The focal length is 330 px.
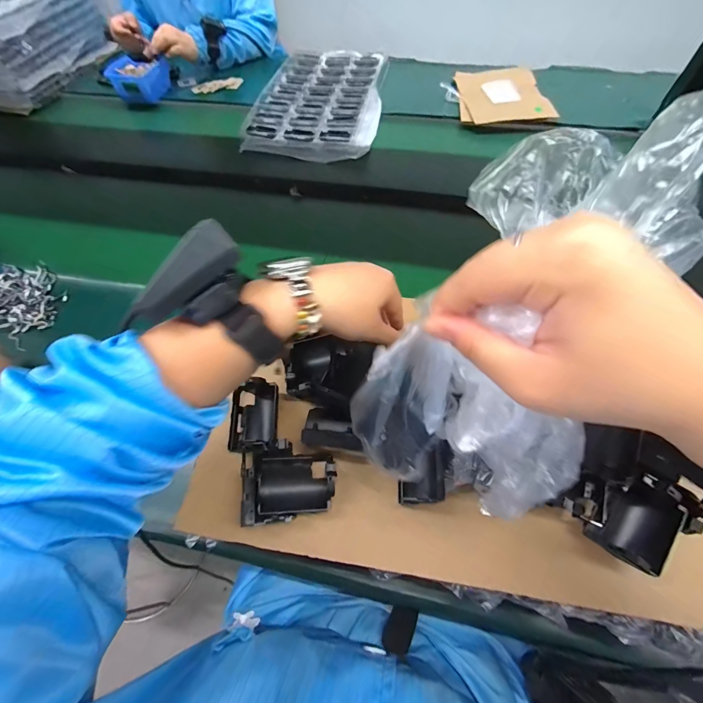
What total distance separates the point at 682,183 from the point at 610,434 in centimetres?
21.6

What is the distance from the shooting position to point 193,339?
21.1 cm

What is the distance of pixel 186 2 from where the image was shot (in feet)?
3.561

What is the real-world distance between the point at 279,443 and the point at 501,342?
240mm

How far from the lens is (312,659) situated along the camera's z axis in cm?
23.1

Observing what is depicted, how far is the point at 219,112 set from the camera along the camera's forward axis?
1038 millimetres

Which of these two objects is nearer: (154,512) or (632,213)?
(632,213)

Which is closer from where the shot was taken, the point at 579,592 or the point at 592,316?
the point at 592,316

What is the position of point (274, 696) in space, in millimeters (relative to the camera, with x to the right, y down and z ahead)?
(-46, 207, 199)

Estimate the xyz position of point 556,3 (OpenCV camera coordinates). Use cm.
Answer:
(79.3, -135.1, 128.9)

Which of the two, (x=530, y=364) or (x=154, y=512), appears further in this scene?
(x=154, y=512)

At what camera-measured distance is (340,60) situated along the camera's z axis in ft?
3.369

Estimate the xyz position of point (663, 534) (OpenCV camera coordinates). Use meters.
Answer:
(0.259, 0.152, 0.276)

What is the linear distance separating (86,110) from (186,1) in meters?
0.523

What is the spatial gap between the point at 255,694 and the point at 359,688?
66 mm

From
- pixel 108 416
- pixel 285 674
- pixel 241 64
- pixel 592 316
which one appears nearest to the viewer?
pixel 592 316

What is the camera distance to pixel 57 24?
975mm

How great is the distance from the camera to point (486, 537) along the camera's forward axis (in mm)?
306

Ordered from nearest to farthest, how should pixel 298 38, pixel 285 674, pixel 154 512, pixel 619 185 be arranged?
pixel 619 185, pixel 285 674, pixel 154 512, pixel 298 38

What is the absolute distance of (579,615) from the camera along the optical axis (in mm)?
290

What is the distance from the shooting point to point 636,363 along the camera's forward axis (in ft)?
0.385

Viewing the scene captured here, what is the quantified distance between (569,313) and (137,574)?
54.69 inches

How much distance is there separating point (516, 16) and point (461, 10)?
231 millimetres
